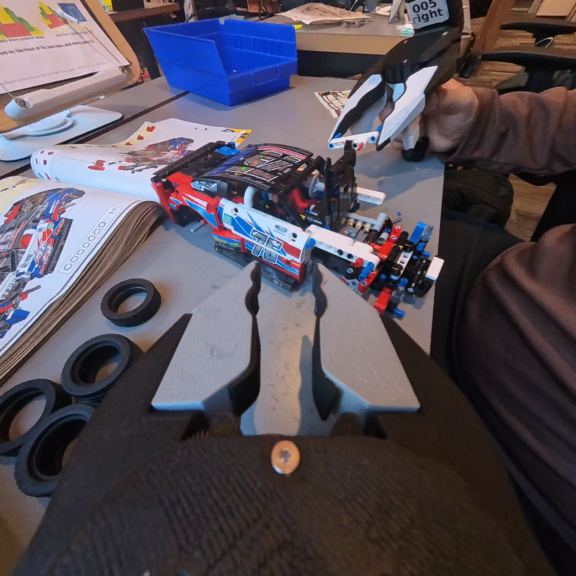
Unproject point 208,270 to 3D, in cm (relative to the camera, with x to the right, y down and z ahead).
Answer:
(-7.7, -1.7, 23.6)

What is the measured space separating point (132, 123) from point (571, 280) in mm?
691

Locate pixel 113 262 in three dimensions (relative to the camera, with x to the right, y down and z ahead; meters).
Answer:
(-0.169, -0.025, 0.233)

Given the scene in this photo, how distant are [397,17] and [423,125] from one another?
23.88 inches

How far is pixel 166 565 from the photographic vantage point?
3.8cm

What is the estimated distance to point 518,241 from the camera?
14.51 inches

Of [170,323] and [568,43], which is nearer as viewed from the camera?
[170,323]

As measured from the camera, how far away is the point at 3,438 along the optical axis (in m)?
0.148

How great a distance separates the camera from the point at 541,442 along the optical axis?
0.642 feet

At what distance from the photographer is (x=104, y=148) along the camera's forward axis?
1.124ft

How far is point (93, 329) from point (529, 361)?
368 millimetres

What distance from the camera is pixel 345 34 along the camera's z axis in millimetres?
564

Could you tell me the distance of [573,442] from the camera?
0.178 meters

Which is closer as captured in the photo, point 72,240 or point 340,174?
point 340,174

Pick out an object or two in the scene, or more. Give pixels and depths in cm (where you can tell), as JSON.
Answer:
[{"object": "blue bin", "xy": [224, 59]}, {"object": "beam", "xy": [353, 139], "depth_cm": 24.8}, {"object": "grey table", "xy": [193, 265], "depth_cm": 24.1}, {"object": "open instruction booklet", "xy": [62, 249], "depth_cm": 22.3}]

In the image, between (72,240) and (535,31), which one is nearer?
(72,240)

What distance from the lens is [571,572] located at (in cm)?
17.9

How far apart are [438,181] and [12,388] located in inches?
18.25
